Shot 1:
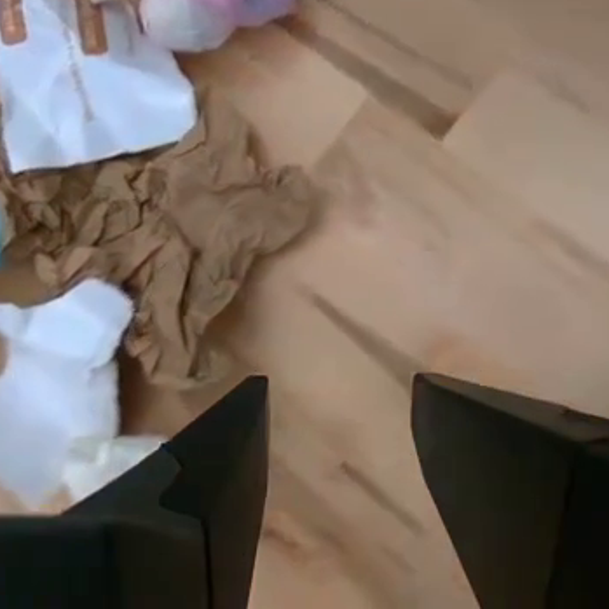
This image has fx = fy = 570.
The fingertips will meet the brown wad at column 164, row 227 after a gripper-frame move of 2.3 inches left, 0.2 inches up and 4.6 inches forward.
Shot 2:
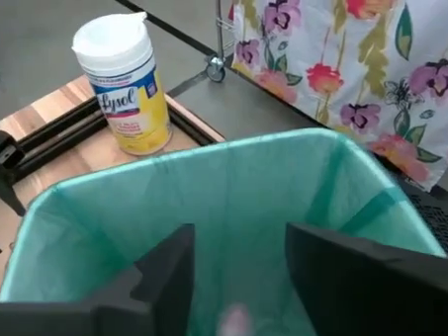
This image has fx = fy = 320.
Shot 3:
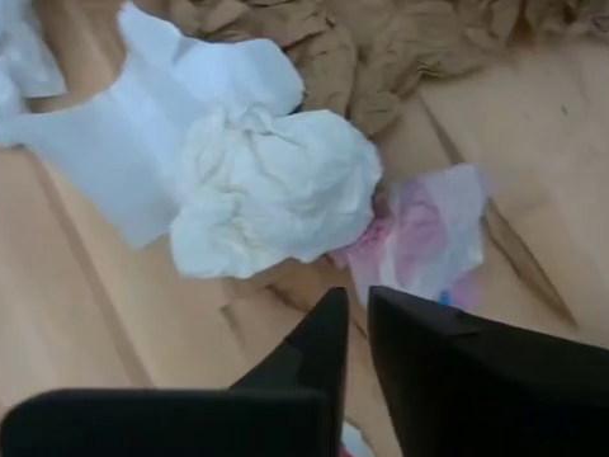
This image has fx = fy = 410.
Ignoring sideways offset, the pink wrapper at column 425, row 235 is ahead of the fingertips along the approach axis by 1.4 inches.
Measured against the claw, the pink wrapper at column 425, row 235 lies right.
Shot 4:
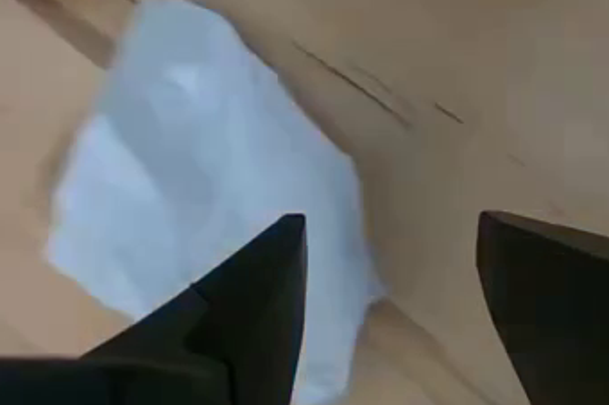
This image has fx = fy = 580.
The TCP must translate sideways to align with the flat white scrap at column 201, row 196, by 1.7 inches left.
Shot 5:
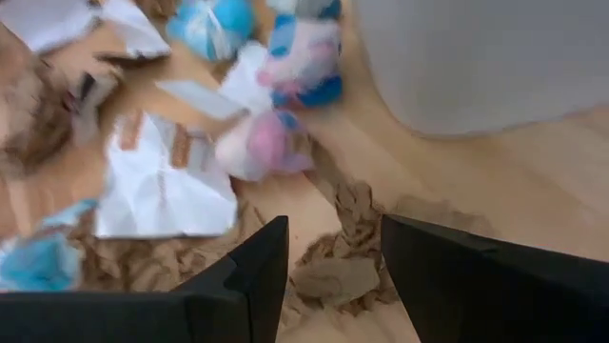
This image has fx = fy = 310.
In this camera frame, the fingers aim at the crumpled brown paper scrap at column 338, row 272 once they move down.
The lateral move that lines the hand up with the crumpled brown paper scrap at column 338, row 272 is 0.2 inches right.
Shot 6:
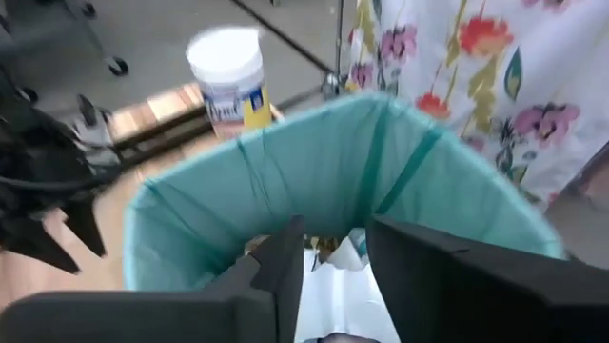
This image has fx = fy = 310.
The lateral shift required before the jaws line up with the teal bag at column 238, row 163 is 2.4 inches left.
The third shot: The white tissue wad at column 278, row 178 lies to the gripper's left.
